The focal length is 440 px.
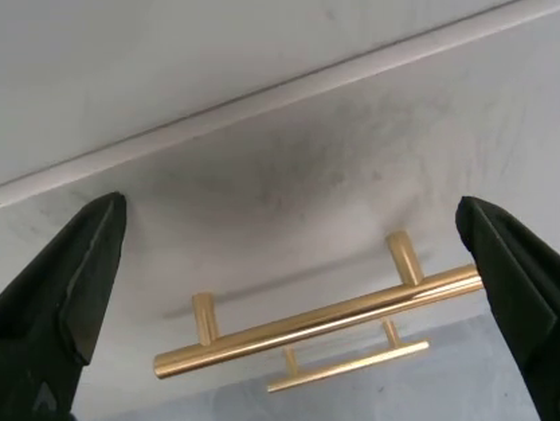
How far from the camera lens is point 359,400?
1.819ft

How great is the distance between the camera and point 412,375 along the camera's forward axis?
0.55 m

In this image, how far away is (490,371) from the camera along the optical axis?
53.7cm

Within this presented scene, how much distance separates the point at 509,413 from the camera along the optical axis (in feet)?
1.70

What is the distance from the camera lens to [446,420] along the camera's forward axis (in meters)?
0.53

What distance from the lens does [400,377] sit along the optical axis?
1.821 ft

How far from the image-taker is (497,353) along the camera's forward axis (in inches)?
21.33
